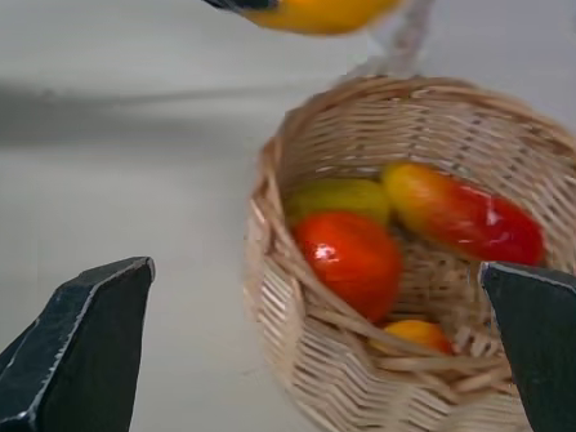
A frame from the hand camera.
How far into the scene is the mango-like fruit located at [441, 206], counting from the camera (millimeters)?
Close to 315 mm.

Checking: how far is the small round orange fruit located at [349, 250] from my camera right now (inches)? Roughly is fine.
The small round orange fruit located at [349, 250] sits about 10 in away.

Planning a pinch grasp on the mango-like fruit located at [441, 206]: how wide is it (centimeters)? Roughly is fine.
Best guess: 4 cm.

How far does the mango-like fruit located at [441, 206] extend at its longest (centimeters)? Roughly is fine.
It measures roughly 10 cm.

